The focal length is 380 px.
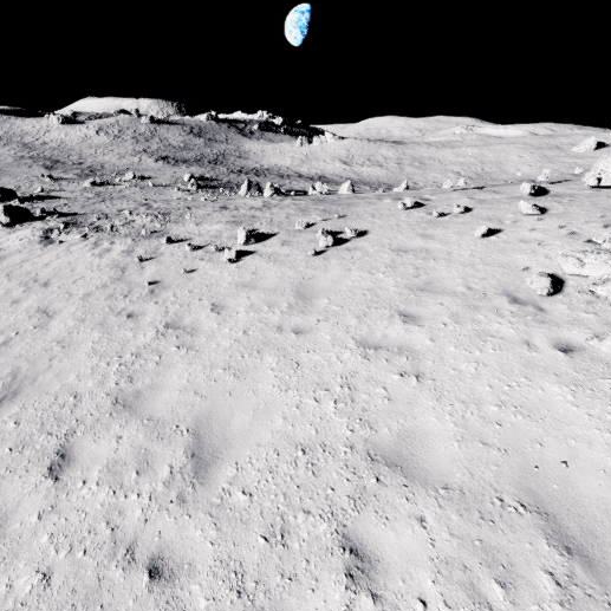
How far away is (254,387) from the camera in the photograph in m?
6.18

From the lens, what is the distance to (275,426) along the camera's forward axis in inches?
215

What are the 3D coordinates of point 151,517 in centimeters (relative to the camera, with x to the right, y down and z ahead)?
(-180, 245, 450)

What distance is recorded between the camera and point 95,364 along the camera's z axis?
7.14 metres

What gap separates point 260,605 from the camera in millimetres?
3709

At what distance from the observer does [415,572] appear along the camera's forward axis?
3.83 m

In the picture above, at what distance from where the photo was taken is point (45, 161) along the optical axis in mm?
57281

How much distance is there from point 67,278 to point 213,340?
701 centimetres

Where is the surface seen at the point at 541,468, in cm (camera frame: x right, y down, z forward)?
(258, 177, 448)

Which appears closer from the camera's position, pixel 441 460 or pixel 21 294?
pixel 441 460

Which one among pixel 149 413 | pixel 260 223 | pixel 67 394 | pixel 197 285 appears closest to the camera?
pixel 149 413

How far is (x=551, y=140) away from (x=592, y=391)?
88.5m

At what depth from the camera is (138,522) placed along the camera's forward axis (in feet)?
14.6

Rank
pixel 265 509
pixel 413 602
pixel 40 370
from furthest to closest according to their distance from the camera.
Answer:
pixel 40 370, pixel 265 509, pixel 413 602

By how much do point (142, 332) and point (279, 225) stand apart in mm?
7385

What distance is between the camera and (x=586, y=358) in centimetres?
565

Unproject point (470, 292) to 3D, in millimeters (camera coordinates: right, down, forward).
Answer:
(3212, -282, 7615)

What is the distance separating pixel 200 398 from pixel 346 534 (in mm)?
2973

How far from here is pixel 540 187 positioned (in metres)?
13.3

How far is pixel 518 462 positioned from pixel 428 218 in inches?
338

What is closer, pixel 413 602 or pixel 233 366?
pixel 413 602

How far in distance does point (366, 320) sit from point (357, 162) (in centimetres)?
7090

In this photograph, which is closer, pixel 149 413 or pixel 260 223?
pixel 149 413
